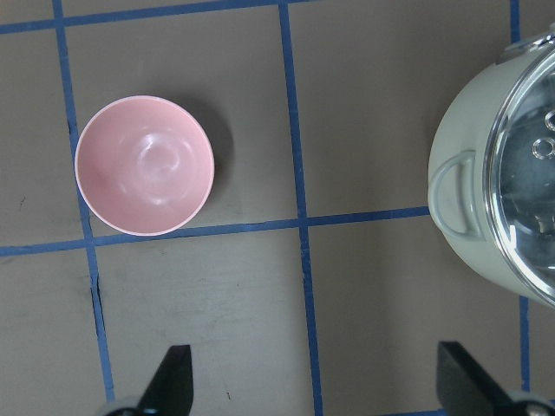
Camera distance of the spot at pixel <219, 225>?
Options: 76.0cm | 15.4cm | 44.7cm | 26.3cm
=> 44.7cm
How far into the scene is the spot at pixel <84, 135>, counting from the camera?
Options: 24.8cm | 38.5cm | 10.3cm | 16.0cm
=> 38.5cm
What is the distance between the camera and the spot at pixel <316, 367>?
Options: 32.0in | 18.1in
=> 18.1in
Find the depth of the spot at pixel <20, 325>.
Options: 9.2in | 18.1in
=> 18.1in
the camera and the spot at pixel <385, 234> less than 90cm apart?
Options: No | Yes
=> Yes
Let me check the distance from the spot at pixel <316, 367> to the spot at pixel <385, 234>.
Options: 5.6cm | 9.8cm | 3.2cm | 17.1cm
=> 17.1cm
